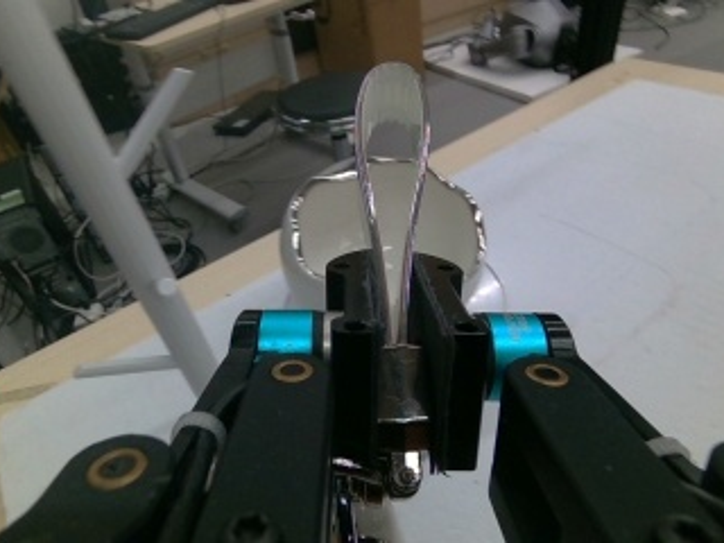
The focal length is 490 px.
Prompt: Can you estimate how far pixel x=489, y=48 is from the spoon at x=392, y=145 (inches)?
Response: About 104.5 inches.

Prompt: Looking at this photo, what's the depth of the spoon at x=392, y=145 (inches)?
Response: 5.2 inches.

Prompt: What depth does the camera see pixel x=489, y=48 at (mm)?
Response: I'd say 2474 millimeters.

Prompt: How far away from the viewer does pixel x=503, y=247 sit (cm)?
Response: Somewhere near 42.9 centimeters.

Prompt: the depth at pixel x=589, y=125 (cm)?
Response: About 57.8 centimeters from the camera.

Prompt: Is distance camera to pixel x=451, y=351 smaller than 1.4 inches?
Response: No.

